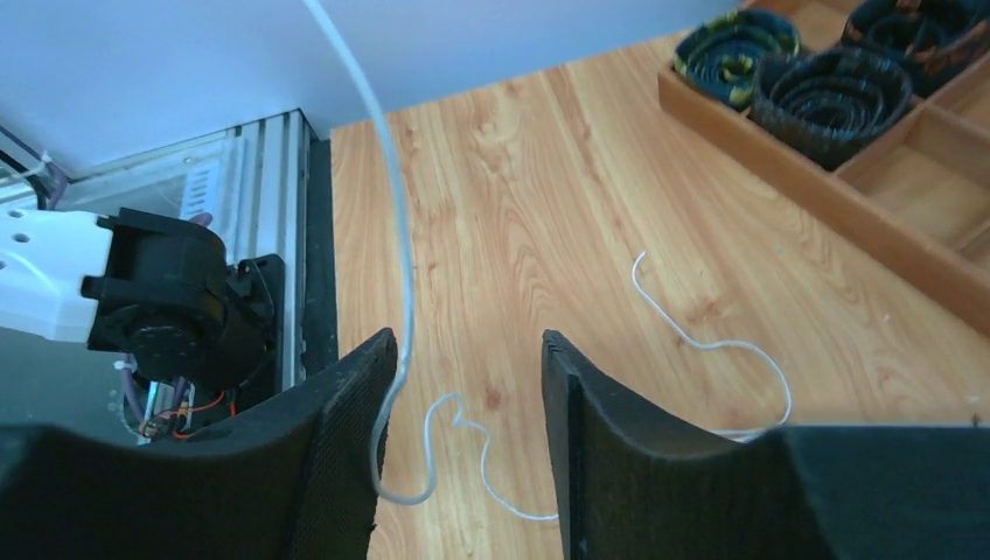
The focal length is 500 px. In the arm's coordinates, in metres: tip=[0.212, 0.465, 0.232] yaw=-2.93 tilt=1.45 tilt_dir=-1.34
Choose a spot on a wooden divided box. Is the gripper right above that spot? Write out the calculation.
Wooden divided box: pixel (901, 197)
Going straight down, the gripper lands at: (529, 486)
Offset right in the image ≈ 0.292 m
Offset up in the image ≈ 0.191 m
Image right, in the arm's axes = (cos(yaw), sin(yaw)) = (cos(-2.93), sin(-2.93)) = (-0.978, -0.210)
Image up, in the arm's axes = (-sin(yaw), cos(yaw)) = (0.210, -0.978)
Move = offset right × image right + offset up × image up = 0.292 × (-0.978, -0.210) + 0.191 × (0.210, -0.978) = (-0.245, -0.248) m
Target = tip + move = (0.212, 0.465) + (-0.245, -0.248) = (-0.033, 0.217) m
Length of the move = √((-0.245)² + (-0.248)²) = 0.349 m
Lined up (within 0.02 m)? 0.349 ≥ 0.02, so no
